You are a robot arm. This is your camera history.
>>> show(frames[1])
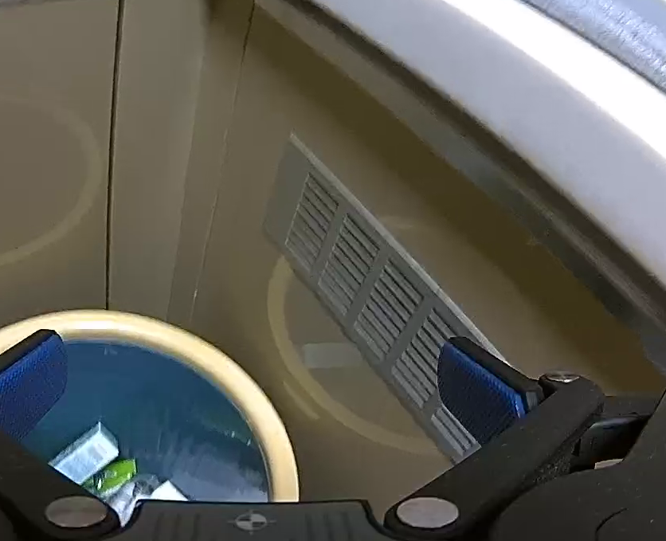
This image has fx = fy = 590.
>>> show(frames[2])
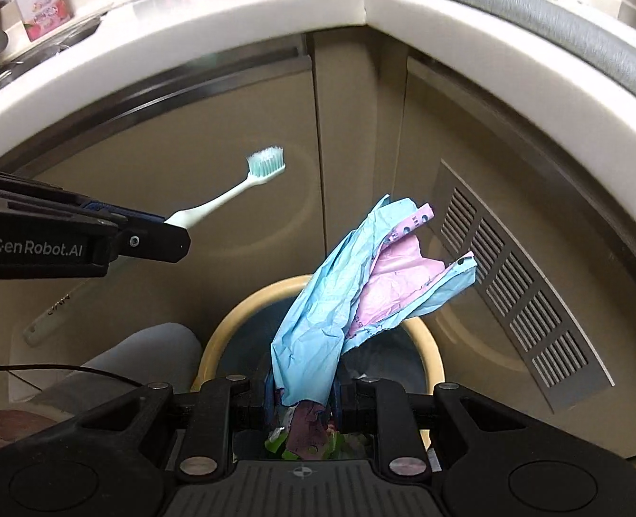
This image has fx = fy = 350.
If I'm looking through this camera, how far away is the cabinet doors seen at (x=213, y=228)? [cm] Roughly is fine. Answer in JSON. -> {"result_cm": 39}
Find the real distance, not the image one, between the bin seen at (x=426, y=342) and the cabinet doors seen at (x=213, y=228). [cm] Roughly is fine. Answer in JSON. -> {"result_cm": 29}
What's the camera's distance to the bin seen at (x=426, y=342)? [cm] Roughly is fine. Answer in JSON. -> {"result_cm": 41}
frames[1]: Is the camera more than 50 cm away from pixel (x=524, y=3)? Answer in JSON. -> {"result": false}
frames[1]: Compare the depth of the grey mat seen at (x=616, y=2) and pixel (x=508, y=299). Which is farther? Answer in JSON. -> {"result": "pixel (x=508, y=299)"}
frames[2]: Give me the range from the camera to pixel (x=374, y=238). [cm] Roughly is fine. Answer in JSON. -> {"result_cm": 17}
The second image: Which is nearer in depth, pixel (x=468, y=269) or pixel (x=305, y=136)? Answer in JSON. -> {"result": "pixel (x=468, y=269)"}
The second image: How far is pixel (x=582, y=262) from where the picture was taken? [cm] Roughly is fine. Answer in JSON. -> {"result_cm": 18}
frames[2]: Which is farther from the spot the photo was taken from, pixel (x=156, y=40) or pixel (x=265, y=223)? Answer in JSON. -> {"result": "pixel (x=265, y=223)"}
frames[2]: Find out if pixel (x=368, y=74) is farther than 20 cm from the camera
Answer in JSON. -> {"result": true}
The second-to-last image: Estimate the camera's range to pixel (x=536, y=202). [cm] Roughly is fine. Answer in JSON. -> {"result_cm": 24}
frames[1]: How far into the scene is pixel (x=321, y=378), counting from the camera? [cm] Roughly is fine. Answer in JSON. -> {"result_cm": 43}
